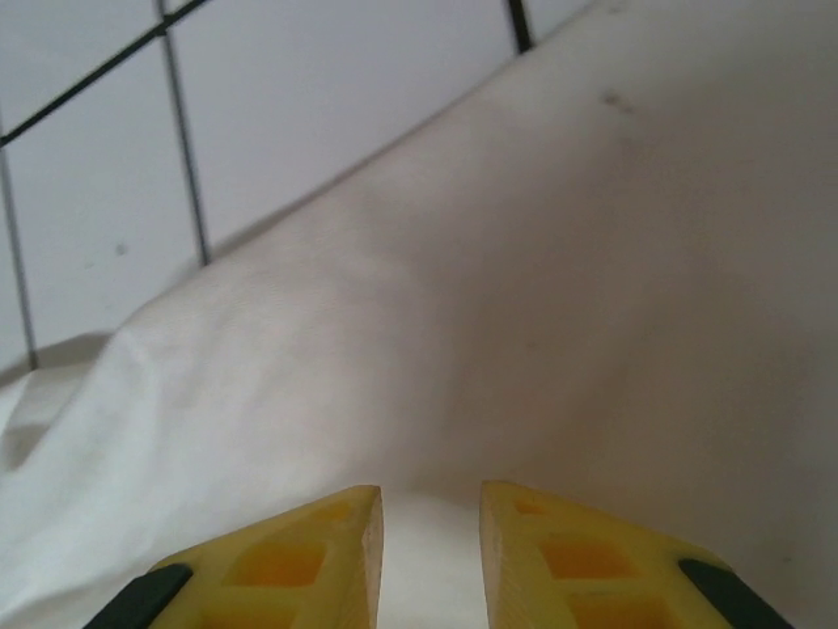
- In image terms, is the white cloth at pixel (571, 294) left of the end effector?
= No
- What's the forward offset of the white cloth from the fingertips along the tool axis (millimeters)? No need to be exact. Just the number.
= 25
